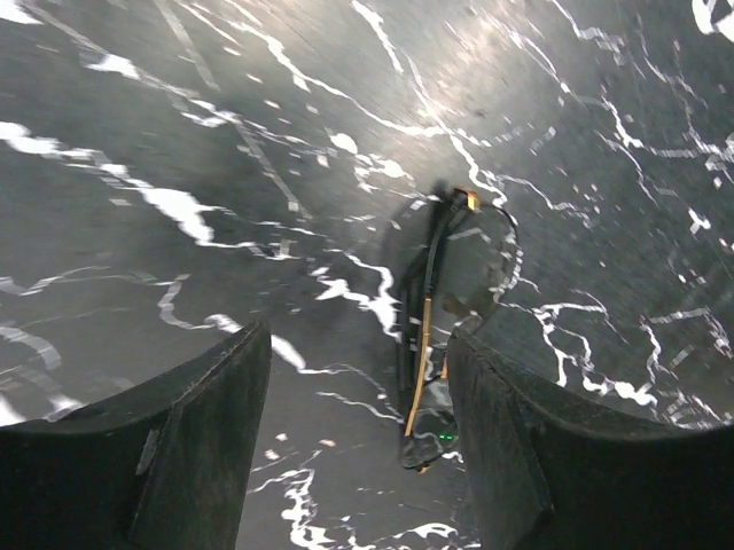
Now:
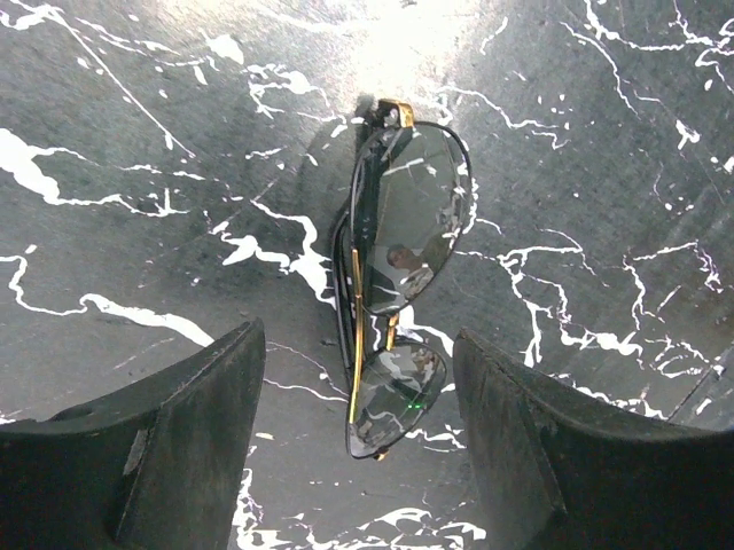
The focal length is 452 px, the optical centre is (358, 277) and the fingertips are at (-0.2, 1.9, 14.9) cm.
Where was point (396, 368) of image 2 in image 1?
[441, 395]
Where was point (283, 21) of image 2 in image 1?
[386, 125]
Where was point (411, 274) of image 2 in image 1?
[463, 319]
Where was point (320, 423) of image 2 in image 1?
[374, 436]
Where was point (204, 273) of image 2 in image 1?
[301, 305]
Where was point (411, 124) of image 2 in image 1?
[475, 206]
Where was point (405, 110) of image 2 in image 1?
[472, 196]
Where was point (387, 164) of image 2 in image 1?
[450, 230]
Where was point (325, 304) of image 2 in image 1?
[390, 337]
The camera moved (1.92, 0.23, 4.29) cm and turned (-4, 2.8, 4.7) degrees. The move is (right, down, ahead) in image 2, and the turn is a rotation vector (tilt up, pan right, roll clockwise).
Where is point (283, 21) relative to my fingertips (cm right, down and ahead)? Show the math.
In image 1: (386, 125)
Lens distortion: small
Corrected for the turn = (386, 125) rotated by (4, -2.8, -4.7) degrees = (350, 88)
Shift in x = 350 - 283 = 67 px
Pixels from centre = 350 - 358 = -8 px
Depth = (focal length * move right - pixels from centre * move ahead) / shift = (452 * 1.92 - (-8) * 4.29) / 67 = (867.84 - (-34.32)) / 67 = 902.16 / 67 = 13.5 cm
Right of the camera ~ -2.3 cm
Down from the camera ~ -7.8 cm
Offset = (right, down, depth) - fingertips = (-2.3, -7.8, 13.5) - (-0.2, 1.9, 14.9) = (-2.1, -9.7, -1.4) cm
Between the fingers? no
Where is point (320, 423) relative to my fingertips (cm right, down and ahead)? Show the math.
In image 1: (374, 436)
Lens distortion: small
Corrected for the turn = (374, 436) rotated by (4, -2.8, -4.7) degrees = (363, 400)
Shift in x = 363 - 320 = 43 px
Pixels from centre = 363 - 358 = 5 px
Depth = (focal length * move right - pixels from centre * move ahead) / shift = (452 * 1.92 - 5 * 4.29) / 43 = (867.84 - 21.45) / 43 = 846.39 / 43 = 19.7 cm
Right of the camera = (x - centre x) * depth / focal length = (320 - 358) * 19.7 / 452 = -1.7 cm
Down from the camera = (y - centre y) * depth / focal length = (423 - 277) * 19.7 / 452 = 6.4 cm
Offset = (right, down, depth) - fingertips = (-1.7, 6.4, 19.7) - (-0.2, 1.9, 14.9) = (-1.5, 4.5, 4.8) cm
Between the fingers? no
